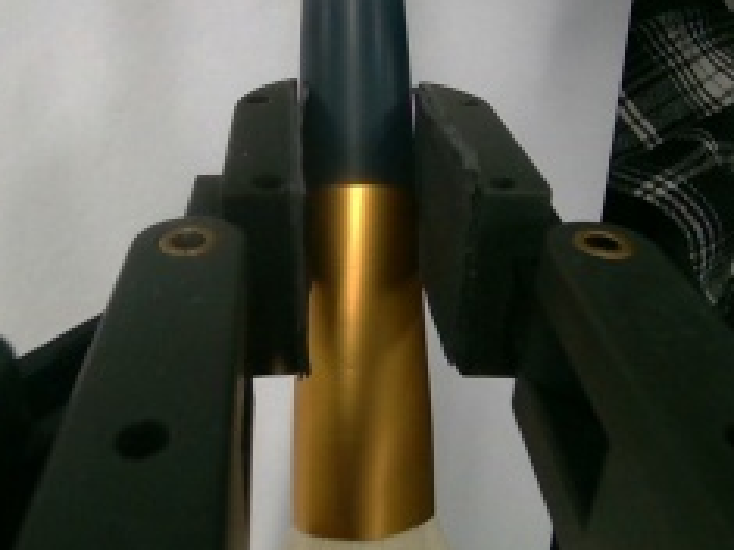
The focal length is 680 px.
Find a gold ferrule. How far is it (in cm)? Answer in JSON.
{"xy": [360, 479], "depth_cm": 8.7}
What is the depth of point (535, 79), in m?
0.21
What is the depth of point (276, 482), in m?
0.16
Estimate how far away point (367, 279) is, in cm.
9.0
